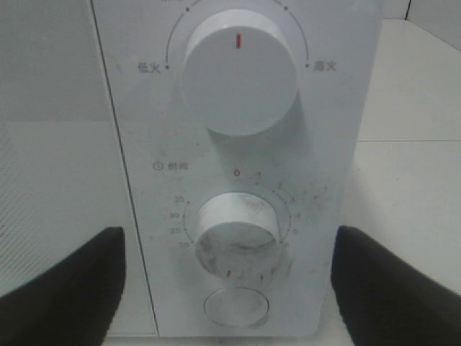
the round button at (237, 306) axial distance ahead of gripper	5.8 centimetres
